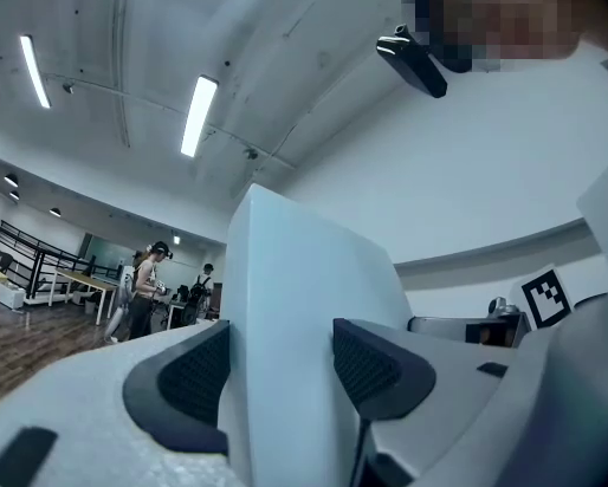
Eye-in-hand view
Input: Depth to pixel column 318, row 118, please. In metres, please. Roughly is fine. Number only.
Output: 1.77
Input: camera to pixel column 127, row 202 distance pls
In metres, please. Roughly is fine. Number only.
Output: 2.15
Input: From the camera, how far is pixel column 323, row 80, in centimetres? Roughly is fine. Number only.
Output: 149
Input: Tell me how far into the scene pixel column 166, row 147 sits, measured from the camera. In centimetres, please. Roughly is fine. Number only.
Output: 240
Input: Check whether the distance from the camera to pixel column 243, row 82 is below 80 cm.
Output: no
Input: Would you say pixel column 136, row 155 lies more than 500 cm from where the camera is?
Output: no
